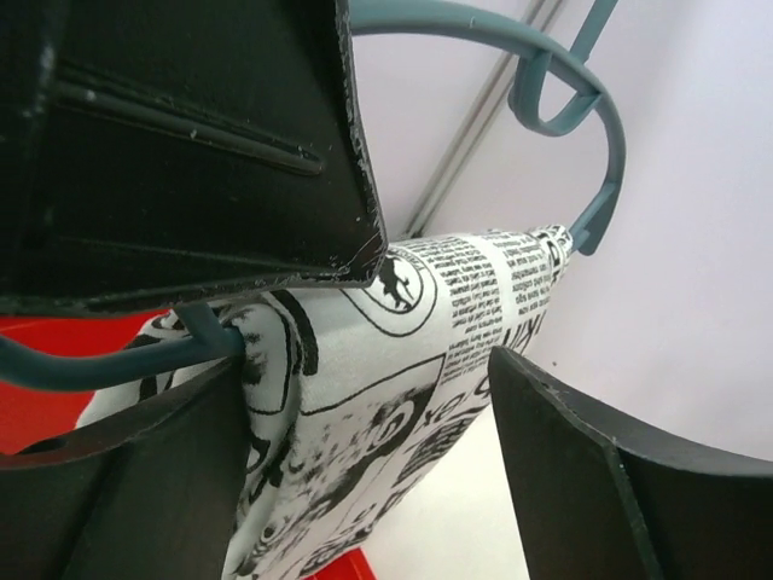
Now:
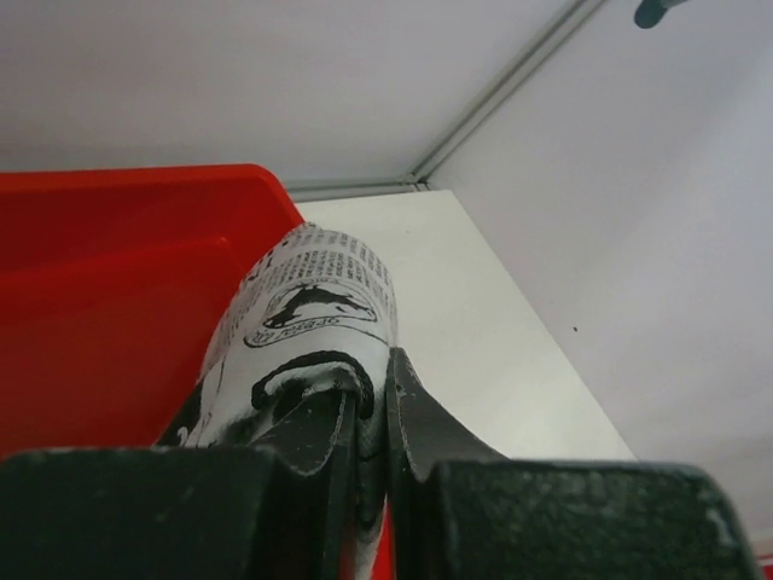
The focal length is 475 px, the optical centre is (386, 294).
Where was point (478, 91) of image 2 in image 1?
[436, 158]
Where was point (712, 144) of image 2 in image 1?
[630, 176]
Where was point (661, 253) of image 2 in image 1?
[609, 284]
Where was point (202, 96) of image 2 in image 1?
hidden
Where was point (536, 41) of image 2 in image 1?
[474, 110]
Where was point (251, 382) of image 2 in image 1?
moved
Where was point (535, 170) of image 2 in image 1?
[496, 220]
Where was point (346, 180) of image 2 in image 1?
hidden
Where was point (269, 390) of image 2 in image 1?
moved
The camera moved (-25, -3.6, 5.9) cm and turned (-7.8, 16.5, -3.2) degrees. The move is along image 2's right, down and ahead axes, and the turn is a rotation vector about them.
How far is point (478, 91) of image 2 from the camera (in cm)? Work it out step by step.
In image 1: (436, 158)
Lens distortion: small
Without the rotation = (436, 158) rotated by (7.8, -16.5, 3.2) degrees = (307, 82)
Disparity in x = 307 − 478 = -171 px
Pixels from centre = 307 − 386 = -79 px
Depth = (focal length × move right − pixels from centre × move ahead) / disparity = (475 × (-25) − (-79) × 5.9) / (-171) = (-11875 − (-466.1)) / (-171) = -11408.9 / (-171) = 66.7 cm
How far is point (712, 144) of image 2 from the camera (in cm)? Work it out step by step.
In image 1: (630, 176)
Lens distortion: small
Without the rotation = (630, 176) rotated by (7.8, -16.5, 3.2) degrees = (489, 129)
Disparity in x = 489 − 712 = -223 px
Pixels from centre = 489 − 386 = 103 px
Depth = (focal length × move right − pixels from centre × move ahead) / disparity = (475 × (-25) − 103 × 5.9) / (-223) = (-11875 − 607.7) / (-223) = -12482.7 / (-223) = 56.0 cm
